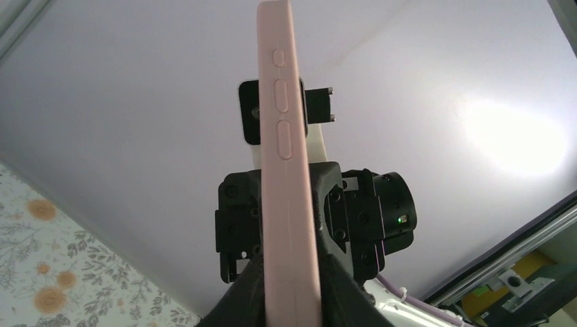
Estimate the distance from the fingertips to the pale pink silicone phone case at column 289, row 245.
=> approx. 1 in
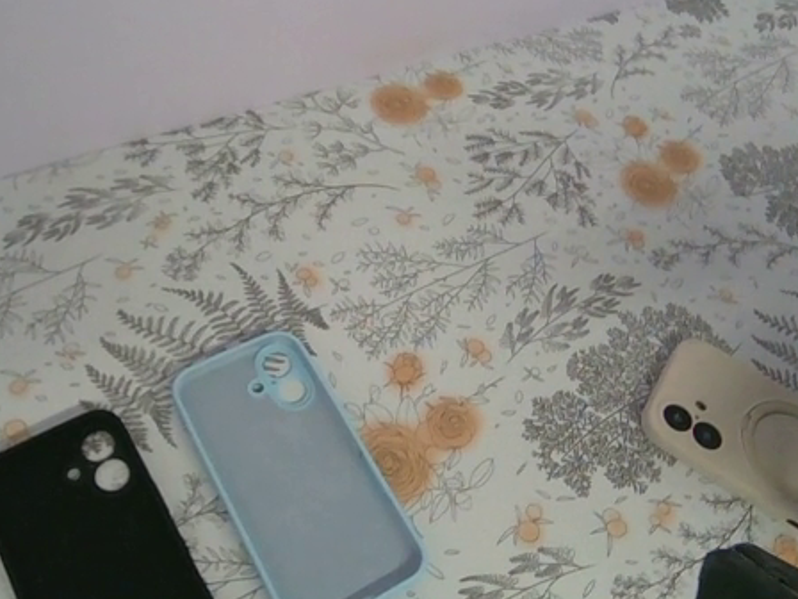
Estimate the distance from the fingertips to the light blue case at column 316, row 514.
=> approx. 12 in
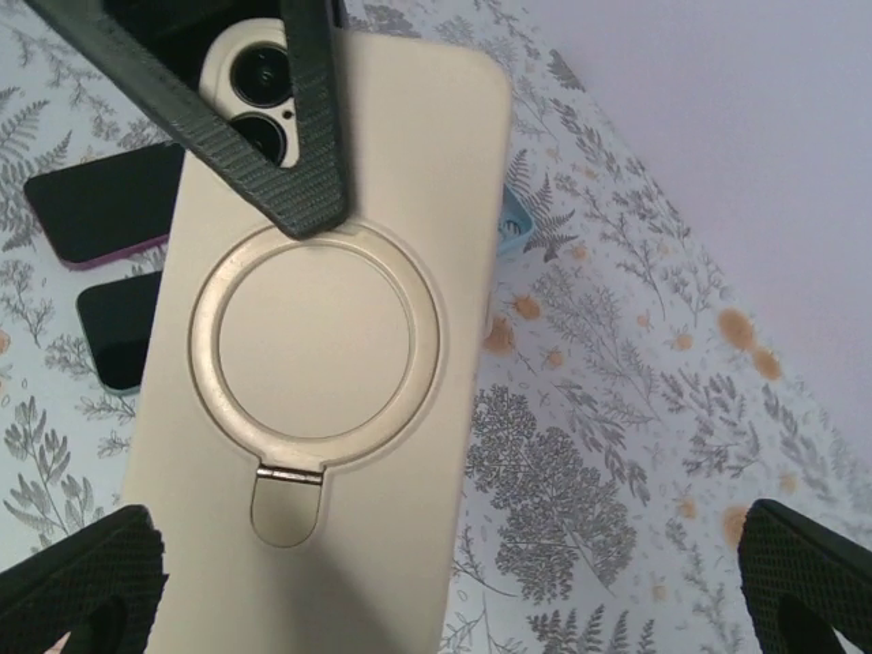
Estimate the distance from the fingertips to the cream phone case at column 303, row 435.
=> approx. 2 in
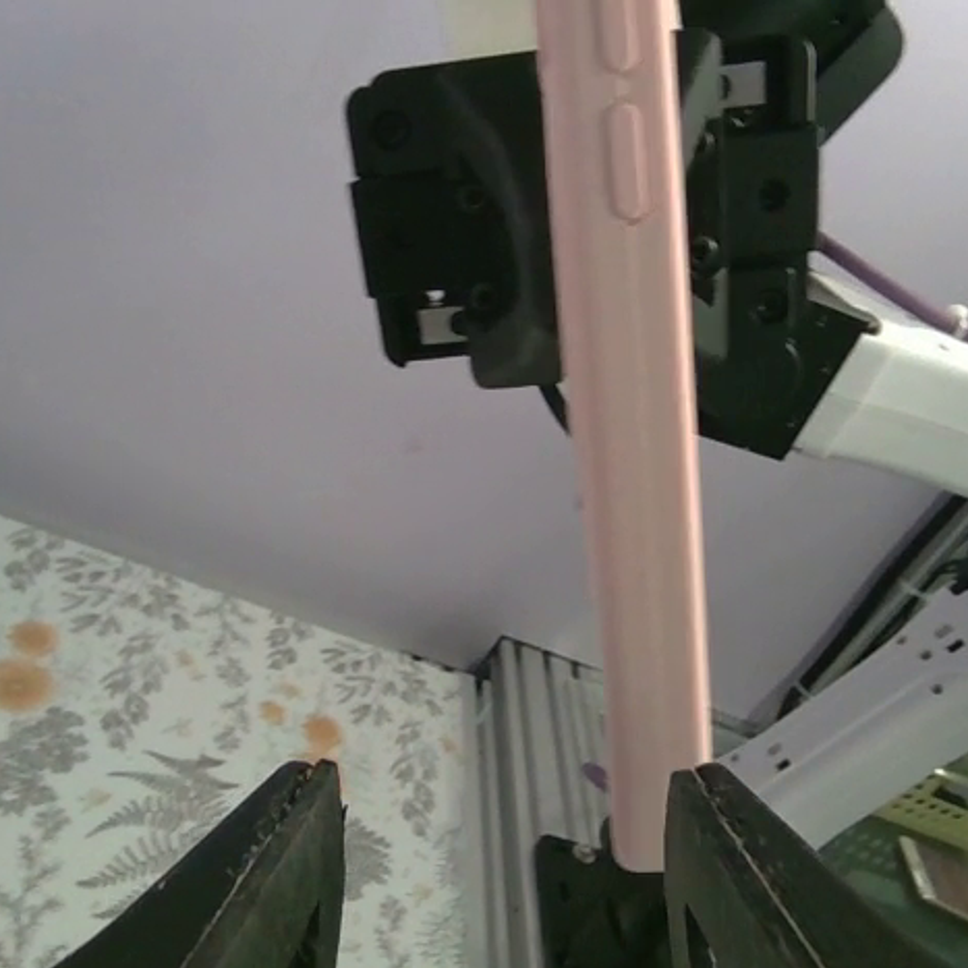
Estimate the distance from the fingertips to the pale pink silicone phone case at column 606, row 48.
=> approx. 3 in
